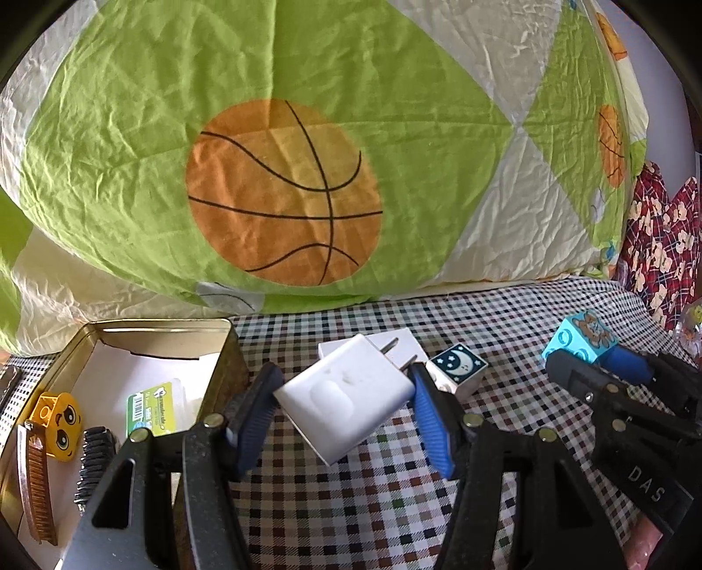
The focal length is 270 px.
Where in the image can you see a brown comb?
(37, 482)

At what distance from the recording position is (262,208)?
7.35 inches

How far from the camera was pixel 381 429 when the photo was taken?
0.17 m

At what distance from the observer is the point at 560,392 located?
0.17 meters

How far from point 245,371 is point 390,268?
0.16 metres

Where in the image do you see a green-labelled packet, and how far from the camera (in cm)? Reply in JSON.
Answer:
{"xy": [152, 415], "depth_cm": 13.2}

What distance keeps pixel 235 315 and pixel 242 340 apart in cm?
3.8

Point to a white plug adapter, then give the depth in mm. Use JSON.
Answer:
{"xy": [347, 395], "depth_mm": 97}

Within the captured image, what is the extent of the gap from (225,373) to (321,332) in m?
0.12

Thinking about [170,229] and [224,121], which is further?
[170,229]

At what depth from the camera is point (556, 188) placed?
0.24 meters

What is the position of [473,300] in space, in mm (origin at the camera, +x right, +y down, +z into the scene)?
(156, 1, 295)

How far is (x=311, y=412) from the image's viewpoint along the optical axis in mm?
92

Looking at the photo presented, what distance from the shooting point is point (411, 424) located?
0.17 m

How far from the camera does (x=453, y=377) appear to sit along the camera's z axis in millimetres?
166

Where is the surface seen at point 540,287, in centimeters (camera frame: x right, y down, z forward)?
(28.3, -1.7, 30.9)

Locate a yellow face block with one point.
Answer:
[59,423]

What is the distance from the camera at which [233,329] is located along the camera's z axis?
0.611ft

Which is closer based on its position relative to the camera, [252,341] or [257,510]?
[257,510]

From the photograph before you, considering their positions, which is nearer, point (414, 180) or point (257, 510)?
point (257, 510)

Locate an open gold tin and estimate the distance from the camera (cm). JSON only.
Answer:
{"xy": [176, 327], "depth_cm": 20.0}

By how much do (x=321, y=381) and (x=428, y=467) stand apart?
0.341 ft
